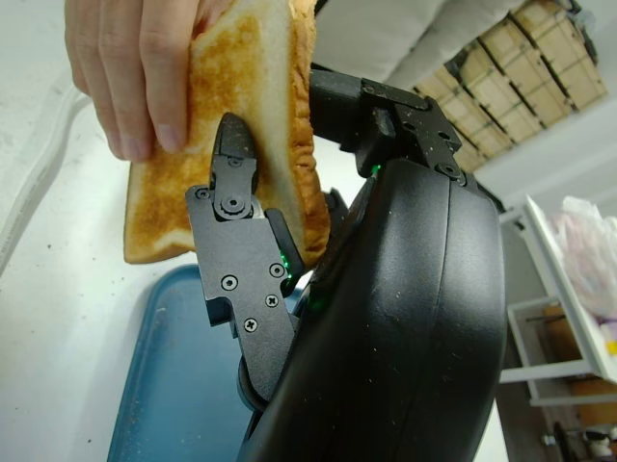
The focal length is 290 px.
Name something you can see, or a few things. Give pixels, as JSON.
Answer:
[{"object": "toast", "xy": [256, 124]}]

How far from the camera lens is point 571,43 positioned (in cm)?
243.5

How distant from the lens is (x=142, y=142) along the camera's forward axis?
0.14m

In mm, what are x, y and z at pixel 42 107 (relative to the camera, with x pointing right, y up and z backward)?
(-206, 96, -229)

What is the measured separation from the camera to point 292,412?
0.05 metres

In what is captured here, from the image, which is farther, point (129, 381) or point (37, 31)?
point (37, 31)

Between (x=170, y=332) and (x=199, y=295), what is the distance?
0.115 feet

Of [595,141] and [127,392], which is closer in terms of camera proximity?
[127,392]

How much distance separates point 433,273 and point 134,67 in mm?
134

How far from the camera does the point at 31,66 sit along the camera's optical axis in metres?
0.24

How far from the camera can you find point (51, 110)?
232 millimetres

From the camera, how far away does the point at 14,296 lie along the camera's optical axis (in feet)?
0.55

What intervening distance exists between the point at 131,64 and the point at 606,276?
162.0 centimetres

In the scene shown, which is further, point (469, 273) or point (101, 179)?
point (101, 179)

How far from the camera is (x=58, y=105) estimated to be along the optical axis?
238mm

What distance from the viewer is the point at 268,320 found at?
68 millimetres

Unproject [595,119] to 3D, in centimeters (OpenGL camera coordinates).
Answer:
(291.5, 104.6, -274.6)

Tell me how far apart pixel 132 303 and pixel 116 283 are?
0.73 inches
